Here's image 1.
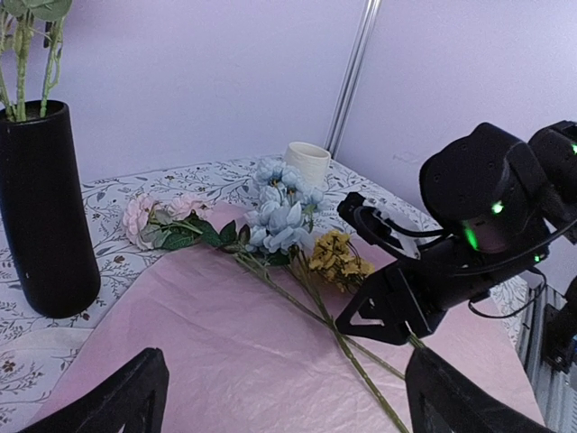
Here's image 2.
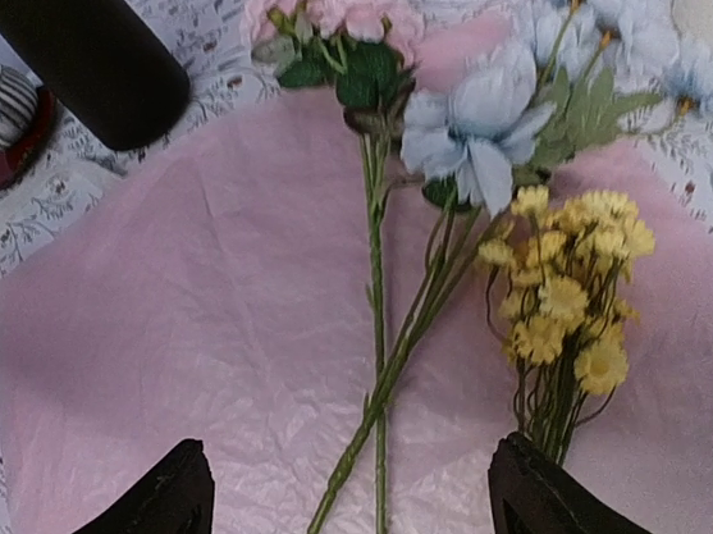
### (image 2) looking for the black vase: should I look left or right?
left

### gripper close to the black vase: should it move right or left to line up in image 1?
left

